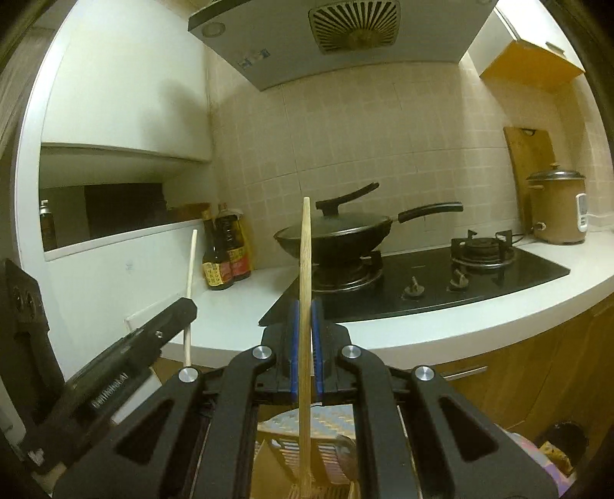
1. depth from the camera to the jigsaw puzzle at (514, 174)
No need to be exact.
I can't answer that: there isn't a jigsaw puzzle in the photo.
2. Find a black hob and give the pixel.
(441, 284)
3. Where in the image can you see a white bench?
(238, 319)
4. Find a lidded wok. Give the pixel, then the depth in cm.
(338, 230), 50cm
